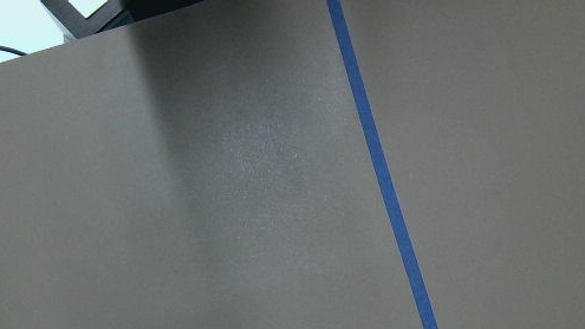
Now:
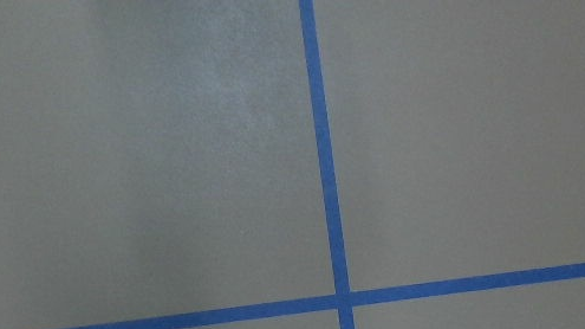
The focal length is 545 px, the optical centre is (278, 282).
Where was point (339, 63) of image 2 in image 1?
[427, 227]
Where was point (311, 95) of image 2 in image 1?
[404, 263]
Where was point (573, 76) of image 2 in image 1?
out of view
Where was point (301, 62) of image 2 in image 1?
[390, 232]
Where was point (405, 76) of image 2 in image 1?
[494, 230]
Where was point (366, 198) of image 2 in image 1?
out of view
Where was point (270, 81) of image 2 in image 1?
[362, 255]
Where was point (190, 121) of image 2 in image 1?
[292, 306]
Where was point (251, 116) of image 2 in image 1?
[349, 292]
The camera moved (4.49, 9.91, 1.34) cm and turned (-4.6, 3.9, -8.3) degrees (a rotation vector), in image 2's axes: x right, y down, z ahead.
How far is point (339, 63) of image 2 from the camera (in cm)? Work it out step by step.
Match in image 1: (427, 227)
Lens distortion: small
Corrected for the turn = (427, 227) rotated by (4.6, -3.9, 8.3) degrees = (399, 203)
Parallax in y = 203 − 63 = 140 px
Pixels from centre = 203 − 282 = -79 px
Depth = (focal length × move down − pixels from centre × move ahead) ÷ parallax = (545 × 9.91 − (-79) × 1.34) ÷ 140 = (5400.95 − (-105.86)) ÷ 140 = 5506.81 ÷ 140 = 39.3 cm
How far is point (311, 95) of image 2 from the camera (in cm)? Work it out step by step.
Match in image 1: (404, 263)
Lens distortion: small
Corrected for the turn = (404, 263) rotated by (4.6, -3.9, 8.3) degrees = (371, 235)
Parallax in y = 235 − 95 = 140 px
Pixels from centre = 235 − 282 = -47 px
Depth = (focal length × move down − pixels from centre × move ahead) ÷ parallax = (545 × 9.91 − (-47) × 1.34) ÷ 140 = (5400.95 − (-62.98)) ÷ 140 = 5463.93 ÷ 140 = 39.0 cm
